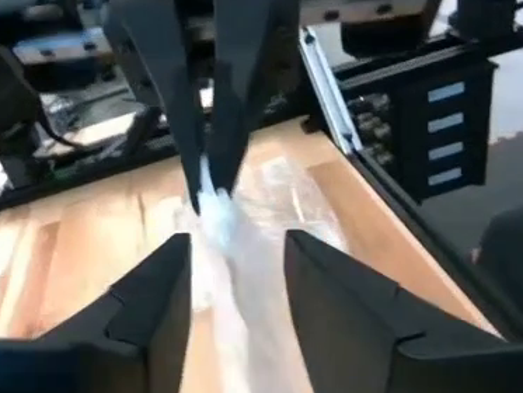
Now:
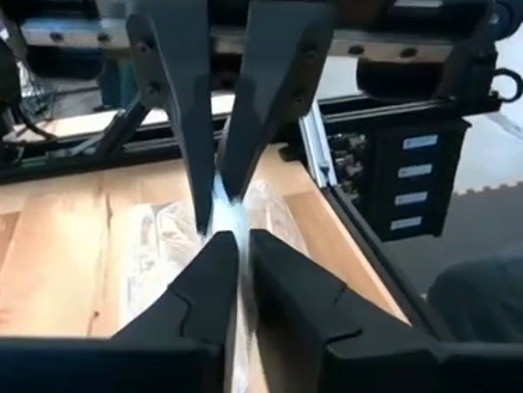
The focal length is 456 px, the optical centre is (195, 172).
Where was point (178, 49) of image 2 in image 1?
[156, 46]
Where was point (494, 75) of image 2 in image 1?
[516, 9]
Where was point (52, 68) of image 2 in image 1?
[50, 82]
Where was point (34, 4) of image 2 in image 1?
[23, 27]
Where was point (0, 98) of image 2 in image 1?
[25, 117]
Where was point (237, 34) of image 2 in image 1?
[211, 21]
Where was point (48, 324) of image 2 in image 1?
hidden
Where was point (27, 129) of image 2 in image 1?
[56, 142]
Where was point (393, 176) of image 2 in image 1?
[422, 131]
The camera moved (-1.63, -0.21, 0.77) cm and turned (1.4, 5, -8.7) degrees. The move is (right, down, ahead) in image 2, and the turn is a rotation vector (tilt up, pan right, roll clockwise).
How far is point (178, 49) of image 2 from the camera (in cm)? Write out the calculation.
Match in image 1: (156, 46)
Lens distortion: small
With the camera's turn undone = (156, 46) rotated by (-1.4, -5, 8.7) degrees = (135, 49)
Parallax in x = 135 - 178 = -43 px
Pixels from centre = 135 - 195 = -60 px
Depth = (focal length * move right - pixels from centre * move ahead) / parallax = (456 * (-1.63) - (-60) * 0.77) / (-43) = (-743.28 - (-46.2)) / (-43) = -697.08 / (-43) = 16.2 cm
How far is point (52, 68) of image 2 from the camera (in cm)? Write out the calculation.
Match in image 1: (50, 82)
Lens distortion: small
With the camera's turn undone = (50, 82) rotated by (-1.4, -5, 8.7) degrees = (21, 66)
Parallax in x = 21 - 52 = -31 px
Pixels from centre = 21 - 195 = -174 px
Depth = (focal length * move right - pixels from centre * move ahead) / parallax = (456 * (-1.63) - (-174) * 0.77) / (-31) = (-743.28 - (-133.98)) / (-31) = -609.3 / (-31) = 19.7 cm
